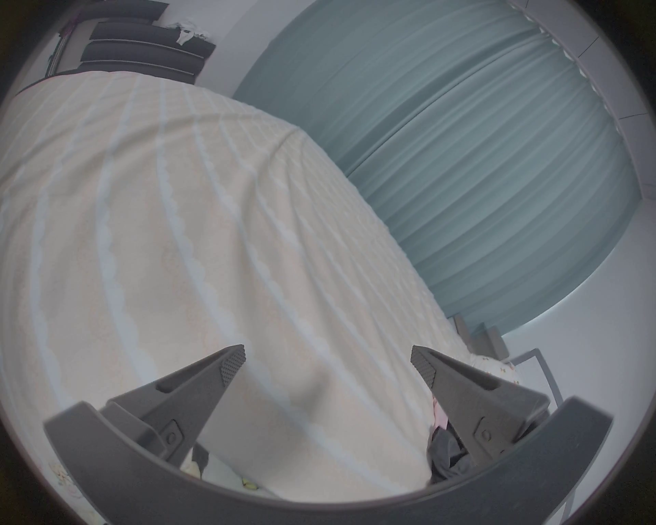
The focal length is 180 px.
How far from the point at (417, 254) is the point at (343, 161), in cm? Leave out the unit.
80.9
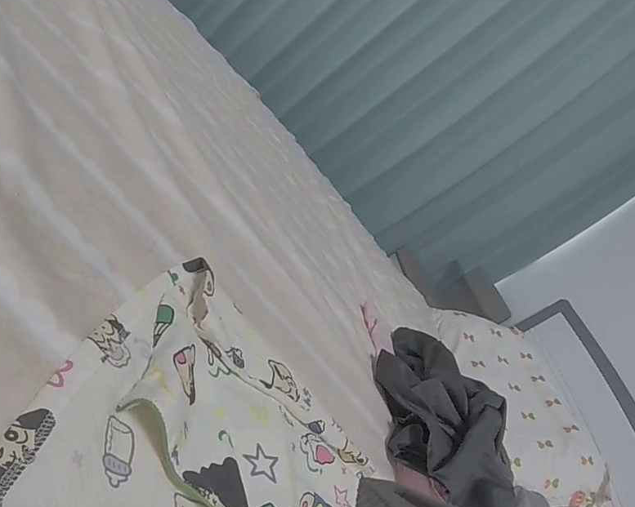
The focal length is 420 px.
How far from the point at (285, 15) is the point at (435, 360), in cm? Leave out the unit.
116.2
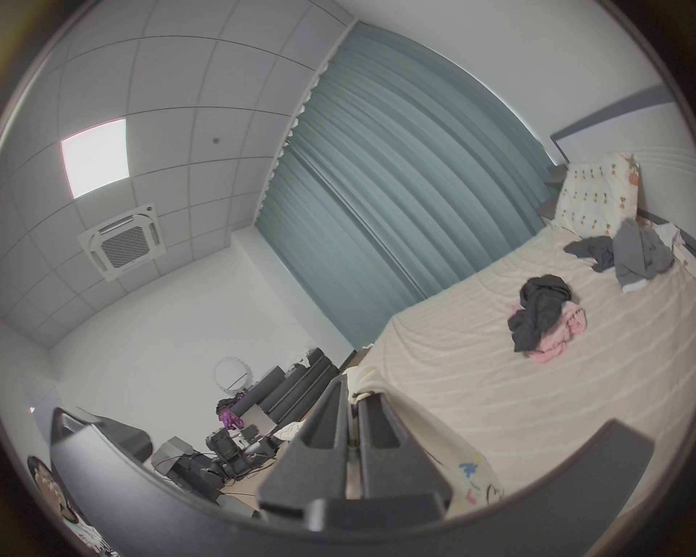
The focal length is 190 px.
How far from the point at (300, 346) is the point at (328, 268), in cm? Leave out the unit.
134.9
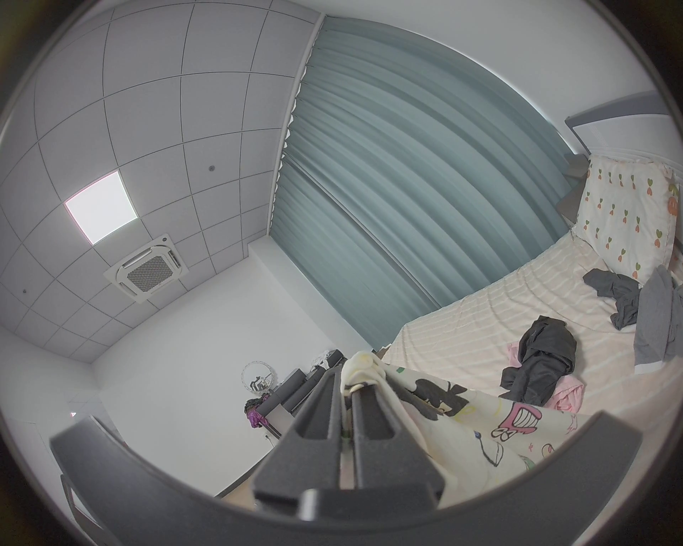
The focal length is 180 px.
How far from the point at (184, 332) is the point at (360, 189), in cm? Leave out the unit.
333.5
